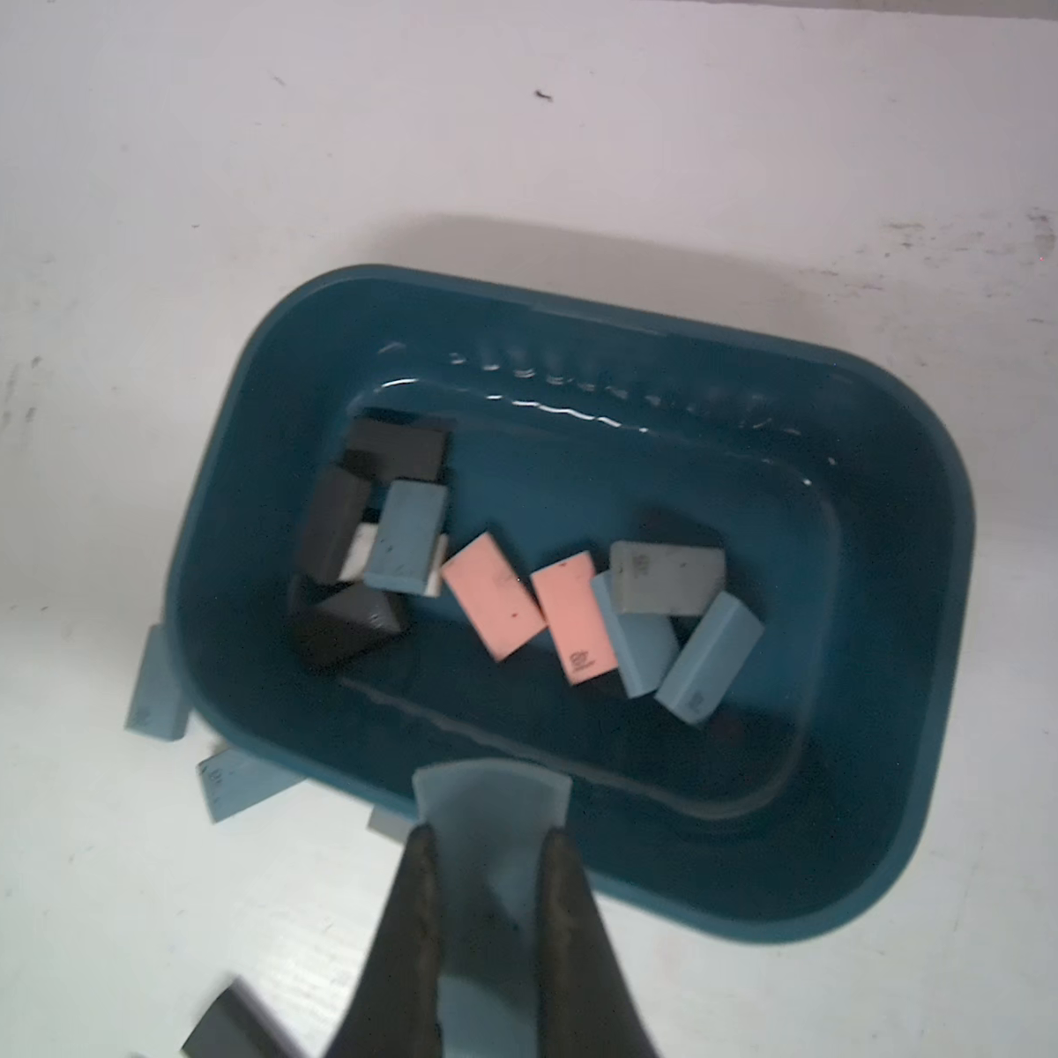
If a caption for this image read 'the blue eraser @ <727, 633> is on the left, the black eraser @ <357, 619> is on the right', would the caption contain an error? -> Yes.
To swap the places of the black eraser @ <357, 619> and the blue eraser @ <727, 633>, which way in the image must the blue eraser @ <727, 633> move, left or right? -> Left.
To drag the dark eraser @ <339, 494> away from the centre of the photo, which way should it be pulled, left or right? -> Left.
